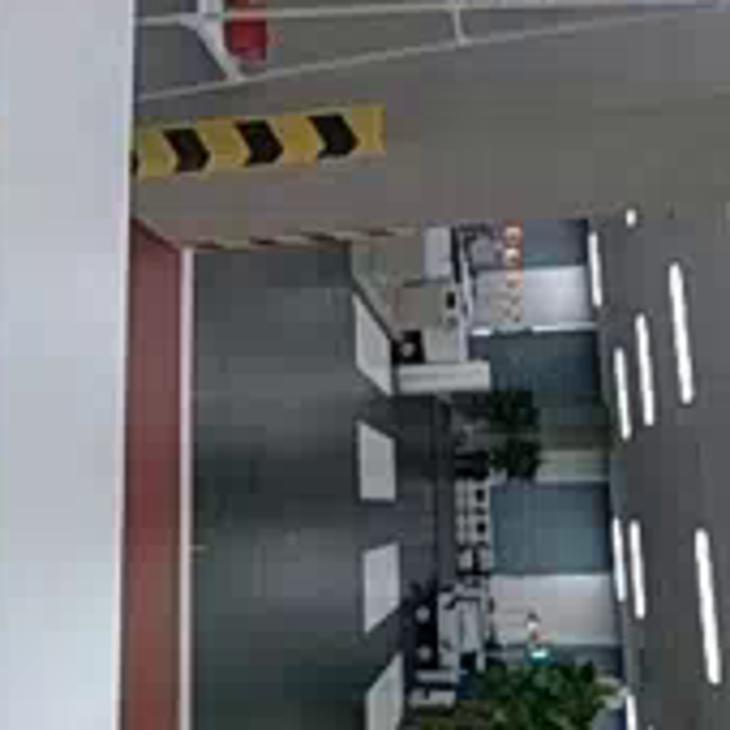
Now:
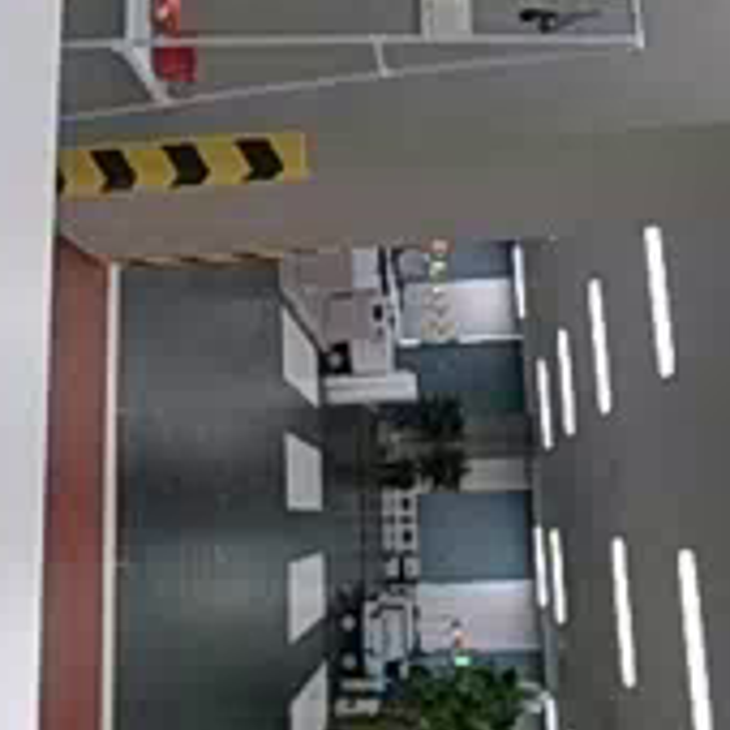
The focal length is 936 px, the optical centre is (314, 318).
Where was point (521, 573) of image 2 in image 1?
[599, 566]
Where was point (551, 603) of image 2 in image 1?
[631, 597]
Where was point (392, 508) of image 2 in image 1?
[466, 500]
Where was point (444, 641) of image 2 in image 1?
[520, 634]
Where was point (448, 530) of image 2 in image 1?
[523, 522]
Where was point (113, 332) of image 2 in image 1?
[187, 317]
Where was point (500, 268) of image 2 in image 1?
[575, 255]
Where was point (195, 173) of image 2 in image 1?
[268, 152]
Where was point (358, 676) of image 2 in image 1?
[433, 667]
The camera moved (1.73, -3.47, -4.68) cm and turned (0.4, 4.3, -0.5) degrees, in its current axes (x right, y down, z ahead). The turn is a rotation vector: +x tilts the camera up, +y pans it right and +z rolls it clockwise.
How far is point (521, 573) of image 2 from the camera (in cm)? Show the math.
Match in image 1: (599, 566)
Lens distortion: small
Without the rotation = (599, 566) rotated by (-0.4, -4.3, 0.5) degrees = (522, 570)
Parallax in y = 570 - 573 = -3 px, too small to triangulate
Depth: about 1108.3 cm
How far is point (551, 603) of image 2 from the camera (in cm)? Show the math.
Match in image 1: (631, 597)
Lens distortion: small
Without the rotation = (631, 597) rotated by (-0.4, -4.3, 0.5) degrees = (553, 600)
Parallax in y = 600 - 603 = -3 px, too small to triangulate
Depth: about 1075.8 cm
